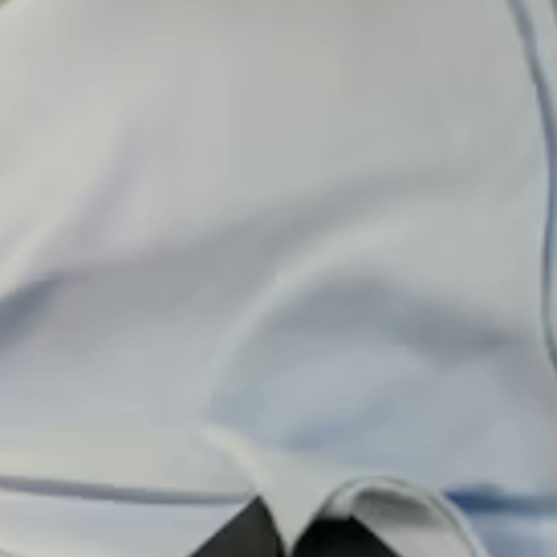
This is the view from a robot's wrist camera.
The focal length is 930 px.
the spot at pixel (343, 241) observed depth (centimetres) = 22.0
direct distance the spot at pixel (75, 136)–the spot at pixel (343, 380) (centimetres) = 10.8
further back: the spot at pixel (306, 160) or the spot at pixel (22, 46) = spot at pixel (22, 46)
